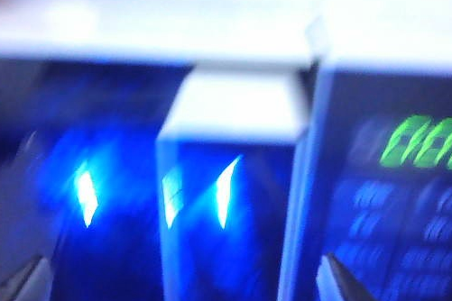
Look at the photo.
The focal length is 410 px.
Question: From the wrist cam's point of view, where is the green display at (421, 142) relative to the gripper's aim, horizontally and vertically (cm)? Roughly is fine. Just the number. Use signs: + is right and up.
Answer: (7, 0)

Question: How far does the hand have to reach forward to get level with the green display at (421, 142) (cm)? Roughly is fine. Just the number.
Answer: 5

